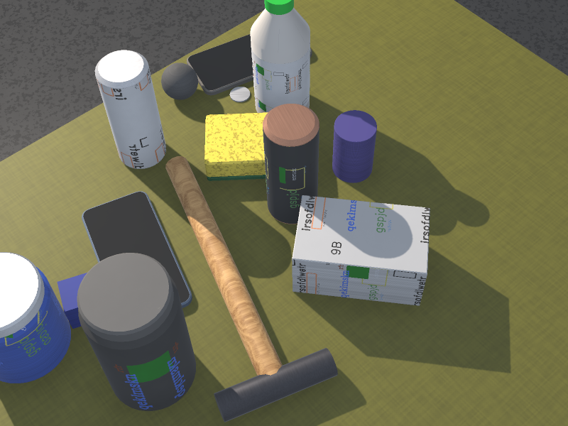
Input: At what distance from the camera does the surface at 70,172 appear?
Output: 0.882 m
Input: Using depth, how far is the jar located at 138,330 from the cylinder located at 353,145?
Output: 0.322 m
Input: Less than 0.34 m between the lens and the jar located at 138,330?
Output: no
